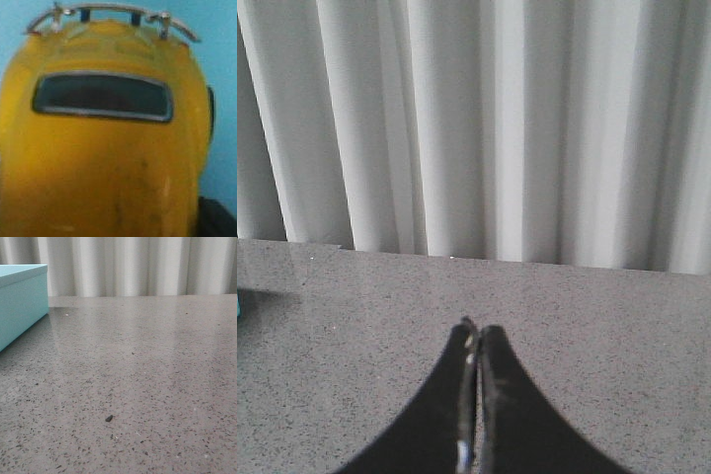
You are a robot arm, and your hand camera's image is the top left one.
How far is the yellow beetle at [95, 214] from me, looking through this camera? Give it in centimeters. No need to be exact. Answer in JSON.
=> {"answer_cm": 9}
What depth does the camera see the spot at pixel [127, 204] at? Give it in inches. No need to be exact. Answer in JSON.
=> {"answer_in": 4}
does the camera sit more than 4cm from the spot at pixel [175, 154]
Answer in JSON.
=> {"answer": true}
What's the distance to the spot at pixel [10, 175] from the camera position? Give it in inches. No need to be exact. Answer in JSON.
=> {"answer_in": 4}
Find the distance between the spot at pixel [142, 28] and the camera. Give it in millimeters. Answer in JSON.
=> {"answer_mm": 129}
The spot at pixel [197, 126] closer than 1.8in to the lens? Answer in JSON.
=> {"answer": false}
